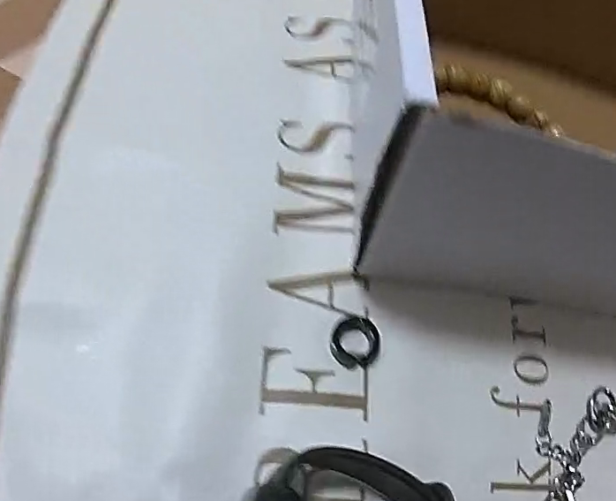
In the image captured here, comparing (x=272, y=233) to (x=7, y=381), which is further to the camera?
(x=272, y=233)

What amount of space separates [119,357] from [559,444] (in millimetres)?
124

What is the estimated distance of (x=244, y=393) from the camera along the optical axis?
0.132 m

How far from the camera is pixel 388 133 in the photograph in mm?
101

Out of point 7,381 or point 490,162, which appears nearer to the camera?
point 490,162

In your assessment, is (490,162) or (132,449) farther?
(132,449)

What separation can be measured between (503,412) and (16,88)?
197 mm

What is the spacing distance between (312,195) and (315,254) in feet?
0.066

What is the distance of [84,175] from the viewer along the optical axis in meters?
0.160

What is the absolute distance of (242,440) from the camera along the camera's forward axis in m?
0.127

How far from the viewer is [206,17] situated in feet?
0.659

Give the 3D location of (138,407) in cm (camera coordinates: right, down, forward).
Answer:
(-4.3, 3.9, 12.8)

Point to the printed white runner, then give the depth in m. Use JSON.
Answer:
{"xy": [156, 285], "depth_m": 0.144}

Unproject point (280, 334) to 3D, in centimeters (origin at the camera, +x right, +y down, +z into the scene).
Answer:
(-0.7, 2.2, 14.1)

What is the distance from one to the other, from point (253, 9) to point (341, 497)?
7.15 inches

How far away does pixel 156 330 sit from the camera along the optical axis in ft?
0.452

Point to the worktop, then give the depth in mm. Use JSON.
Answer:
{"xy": [87, 163], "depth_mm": 162}

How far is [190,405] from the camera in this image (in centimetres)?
12.9

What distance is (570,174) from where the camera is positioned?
101mm
